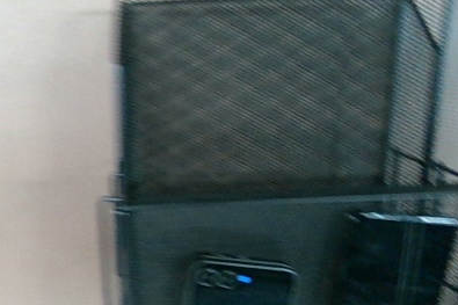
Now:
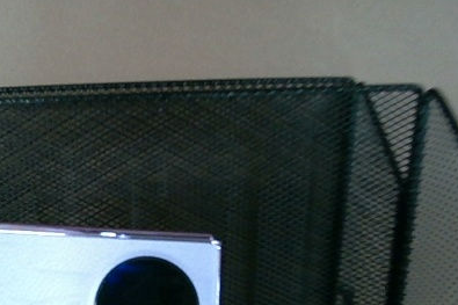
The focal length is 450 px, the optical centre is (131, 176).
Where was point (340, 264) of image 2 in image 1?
[393, 130]
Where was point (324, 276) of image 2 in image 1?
[381, 140]
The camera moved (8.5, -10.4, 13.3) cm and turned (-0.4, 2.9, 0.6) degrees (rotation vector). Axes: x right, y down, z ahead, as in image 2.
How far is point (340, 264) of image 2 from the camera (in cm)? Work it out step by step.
In image 1: (393, 130)
Lens distortion: small
Without the rotation = (393, 130) rotated by (0.4, -2.9, -0.6) degrees = (363, 126)
Disparity in y = 126 - 264 = -138 px
Pixels from centre = 126 - 176 = -50 px
Depth = (focal length · move down - pixels from centre · move ahead) / disparity = (450 · (-10.4) - (-50) · 13.3) / (-138) = (-4680 - (-665)) / (-138) = -4015 / (-138) = 29.1 cm
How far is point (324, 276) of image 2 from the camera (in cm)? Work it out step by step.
In image 1: (381, 140)
Lens distortion: small
Without the rotation = (381, 140) rotated by (0.4, -2.9, -0.6) degrees = (352, 135)
Disparity in y = 135 - 276 = -141 px
Pixels from centre = 135 - 176 = -41 px
Depth = (focal length · move down - pixels from centre · move ahead) / disparity = (450 · (-10.4) - (-41) · 13.3) / (-141) = (-4680 - (-545.3)) / (-141) = -4134.7 / (-141) = 29.3 cm
